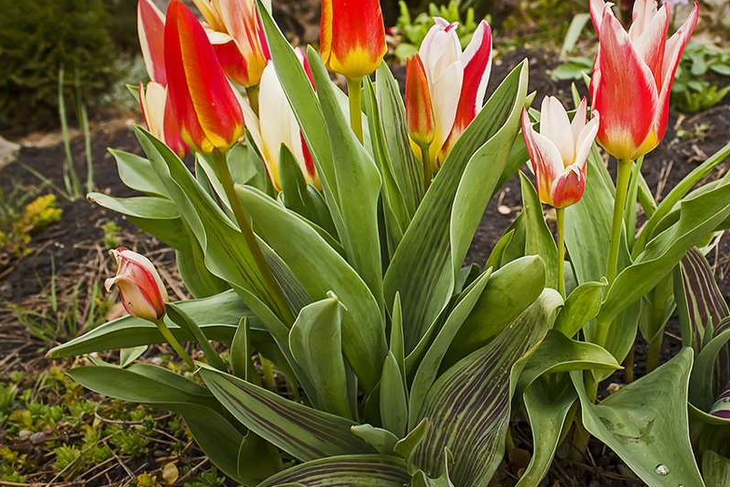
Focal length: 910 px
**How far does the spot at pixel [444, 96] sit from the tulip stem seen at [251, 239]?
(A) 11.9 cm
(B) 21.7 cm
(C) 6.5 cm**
A

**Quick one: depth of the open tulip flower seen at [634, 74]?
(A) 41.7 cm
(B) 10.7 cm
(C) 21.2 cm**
A

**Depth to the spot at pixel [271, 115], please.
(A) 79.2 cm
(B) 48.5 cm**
B

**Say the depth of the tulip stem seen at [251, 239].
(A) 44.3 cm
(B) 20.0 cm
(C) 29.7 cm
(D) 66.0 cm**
A

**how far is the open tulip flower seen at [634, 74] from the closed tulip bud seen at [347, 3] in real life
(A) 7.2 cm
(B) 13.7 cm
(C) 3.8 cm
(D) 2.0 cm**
B

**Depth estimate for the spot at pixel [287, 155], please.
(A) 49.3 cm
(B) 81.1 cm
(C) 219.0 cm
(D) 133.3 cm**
A

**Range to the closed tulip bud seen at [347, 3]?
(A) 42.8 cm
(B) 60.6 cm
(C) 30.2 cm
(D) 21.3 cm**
A

